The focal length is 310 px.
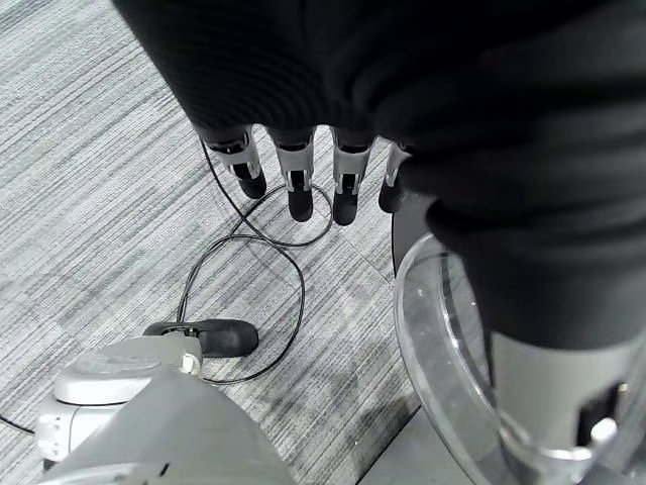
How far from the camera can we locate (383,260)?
0.615m

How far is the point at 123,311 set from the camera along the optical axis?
50.1 cm

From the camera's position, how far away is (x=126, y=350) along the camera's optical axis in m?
0.286

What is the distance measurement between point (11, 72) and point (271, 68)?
71.7 cm

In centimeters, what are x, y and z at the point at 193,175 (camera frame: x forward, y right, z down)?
(54.9, -24.0, -14.9)

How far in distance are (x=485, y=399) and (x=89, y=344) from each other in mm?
549

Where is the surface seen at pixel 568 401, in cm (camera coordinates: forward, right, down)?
(6.7, 5.0, 3.0)

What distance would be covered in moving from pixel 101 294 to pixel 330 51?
1.900 feet

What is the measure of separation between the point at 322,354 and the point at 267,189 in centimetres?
31.5

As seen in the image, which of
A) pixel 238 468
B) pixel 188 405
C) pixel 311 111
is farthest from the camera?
pixel 188 405

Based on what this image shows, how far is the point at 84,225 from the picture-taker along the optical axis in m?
0.503

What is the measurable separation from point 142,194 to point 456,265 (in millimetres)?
506

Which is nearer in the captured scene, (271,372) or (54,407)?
(54,407)

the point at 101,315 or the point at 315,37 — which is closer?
the point at 315,37

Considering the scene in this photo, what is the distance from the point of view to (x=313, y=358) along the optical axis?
559mm

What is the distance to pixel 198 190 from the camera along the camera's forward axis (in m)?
0.548

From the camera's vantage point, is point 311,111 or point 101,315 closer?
point 311,111

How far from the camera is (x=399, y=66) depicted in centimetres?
5.1

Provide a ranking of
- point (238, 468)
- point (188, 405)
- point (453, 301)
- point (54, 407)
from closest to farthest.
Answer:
point (238, 468) → point (188, 405) → point (54, 407) → point (453, 301)

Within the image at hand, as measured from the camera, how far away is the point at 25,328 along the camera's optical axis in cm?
46.8

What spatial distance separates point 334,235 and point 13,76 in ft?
1.928

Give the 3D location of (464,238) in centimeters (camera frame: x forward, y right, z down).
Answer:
(6.3, 2.7, -0.4)

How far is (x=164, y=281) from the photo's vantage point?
51.9 cm
